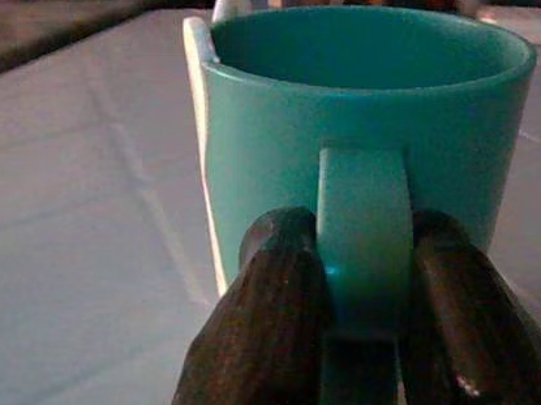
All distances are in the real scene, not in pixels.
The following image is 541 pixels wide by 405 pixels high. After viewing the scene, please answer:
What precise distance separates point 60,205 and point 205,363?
22.7cm

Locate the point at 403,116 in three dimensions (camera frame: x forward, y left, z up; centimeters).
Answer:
(9.1, -2.3, 1.5)

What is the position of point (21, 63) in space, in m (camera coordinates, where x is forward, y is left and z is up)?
(0.552, 0.251, 0.142)

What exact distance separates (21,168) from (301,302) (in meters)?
0.28

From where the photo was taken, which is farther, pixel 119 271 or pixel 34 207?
pixel 34 207

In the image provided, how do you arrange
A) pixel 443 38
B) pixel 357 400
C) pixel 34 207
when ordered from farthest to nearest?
pixel 34 207
pixel 443 38
pixel 357 400

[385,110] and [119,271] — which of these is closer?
[385,110]

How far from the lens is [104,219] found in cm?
25.3

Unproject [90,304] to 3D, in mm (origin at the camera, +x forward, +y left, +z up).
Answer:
(202, 67, -38)

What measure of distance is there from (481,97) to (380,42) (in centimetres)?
7.5

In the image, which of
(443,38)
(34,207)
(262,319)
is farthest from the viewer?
(34,207)

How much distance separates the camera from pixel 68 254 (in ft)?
0.76

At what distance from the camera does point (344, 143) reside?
94 mm

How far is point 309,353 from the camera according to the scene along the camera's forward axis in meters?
0.06

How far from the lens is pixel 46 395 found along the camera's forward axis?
0.17 meters

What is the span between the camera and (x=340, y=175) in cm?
8.6

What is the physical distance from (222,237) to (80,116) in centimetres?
27.8

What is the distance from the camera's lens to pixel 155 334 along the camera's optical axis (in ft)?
0.61

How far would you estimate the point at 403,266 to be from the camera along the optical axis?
7.5 cm

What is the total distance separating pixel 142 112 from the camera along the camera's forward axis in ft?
1.22

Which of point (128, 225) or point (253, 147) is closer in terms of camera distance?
point (253, 147)

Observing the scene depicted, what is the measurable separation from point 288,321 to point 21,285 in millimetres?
182
